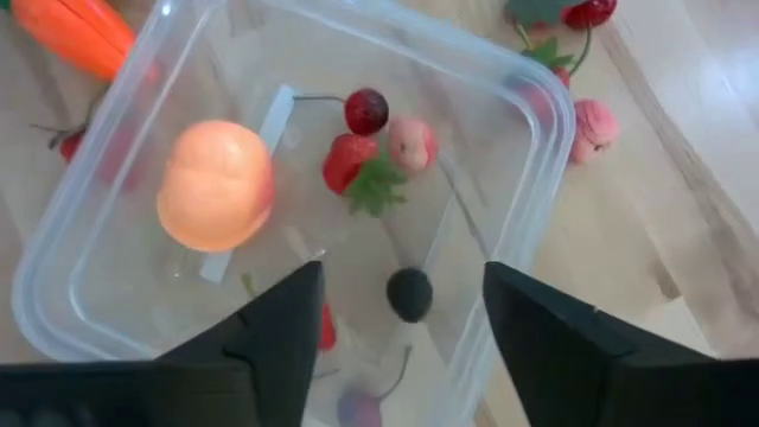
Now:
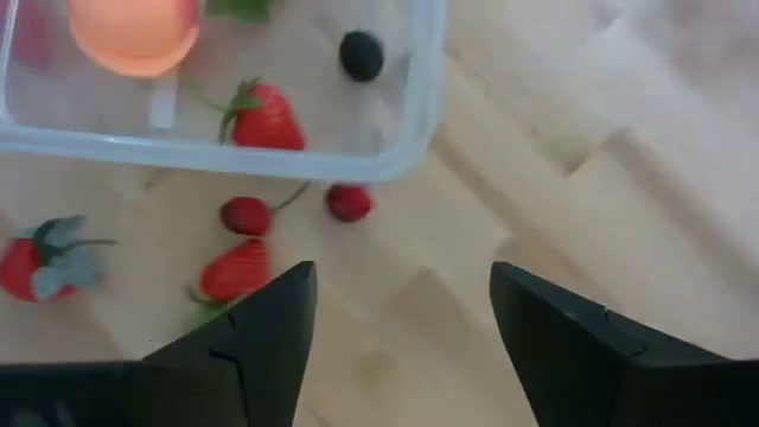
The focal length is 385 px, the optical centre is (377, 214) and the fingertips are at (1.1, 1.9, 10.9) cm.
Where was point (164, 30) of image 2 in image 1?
[235, 218]
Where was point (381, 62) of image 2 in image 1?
[428, 303]
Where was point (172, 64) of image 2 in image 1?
[233, 244]
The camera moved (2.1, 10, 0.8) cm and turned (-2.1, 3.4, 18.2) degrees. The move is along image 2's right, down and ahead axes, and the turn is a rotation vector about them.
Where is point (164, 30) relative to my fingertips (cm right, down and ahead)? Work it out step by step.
Match in image 1: (235, 218)
Lens distortion: small
Without the rotation = (235, 218) rotated by (2.1, -3.4, -18.2) degrees = (215, 253)
Disparity in y = 253 - 30 = 223 px
Pixels from centre = 253 - 214 = 39 px
Depth = (focal length * move down - pixels from centre * move ahead) / disparity = (385 * 10 - 39 * 0.8) / 223 = (3850 - 31.2) / 223 = 3818.8 / 223 = 17.1 cm
Right of the camera ~ -9.6 cm
Down from the camera ~ -8.3 cm
From the fingertips = (right, down, depth) - fingertips = (-9.6, -8.3, 17.1) - (1.1, 1.9, 10.9) = (-10.7, -10.2, 6.2) cm
If I closed now, would that point be between the fingertips? no
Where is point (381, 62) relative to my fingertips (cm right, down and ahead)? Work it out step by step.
Match in image 1: (428, 303)
Lens distortion: small
Without the rotation = (428, 303) rotated by (2.1, -3.4, -18.2) degrees = (428, 271)
Disparity in y = 271 - 62 = 209 px
Pixels from centre = 271 - 214 = 57 px
Depth = (focal length * move down - pixels from centre * move ahead) / disparity = (385 * 10 - 57 * 0.8) / 209 = (3850 - 45.6) / 209 = 3804.4 / 209 = 18.2 cm
Right of the camera = (x - centre x) * depth / focal length = (381 - 377) * 18.2 / 385 = 0.2 cm
Down from the camera = (y - centre y) * depth / focal length = (62 - 214) * 18.2 / 385 = -7.2 cm
From the fingertips = (right, down, depth) - fingertips = (0.2, -7.2, 18.2) - (1.1, 1.9, 10.9) = (-0.9, -9.1, 7.3) cm
If I closed now, would that point be between the fingertips? no
